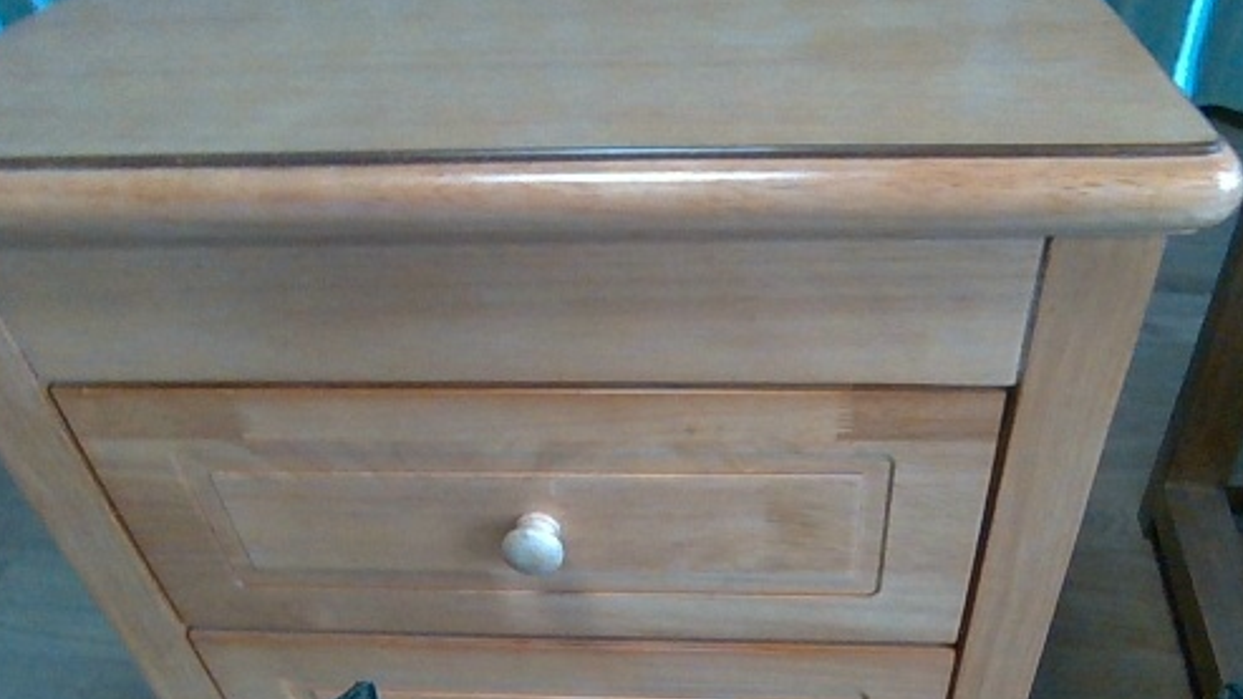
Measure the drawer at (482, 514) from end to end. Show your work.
True size ≈ 36.2 cm
Edge pixels: (119, 512), (978, 517)
Apparent size = √((978 - 119)² + (517 - 512)²) = 859 px
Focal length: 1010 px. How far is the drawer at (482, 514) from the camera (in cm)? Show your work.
Depth = focal length × true size / apparent size = 1010 × 36.2 / 859 = 42.6 cm
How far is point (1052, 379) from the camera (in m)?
0.353
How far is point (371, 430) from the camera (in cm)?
39.1
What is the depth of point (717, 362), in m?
0.357
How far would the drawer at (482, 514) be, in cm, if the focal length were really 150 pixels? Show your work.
Depth = focal length × true size / apparent size = 150 × 36.2 / 859 = 6.3 cm
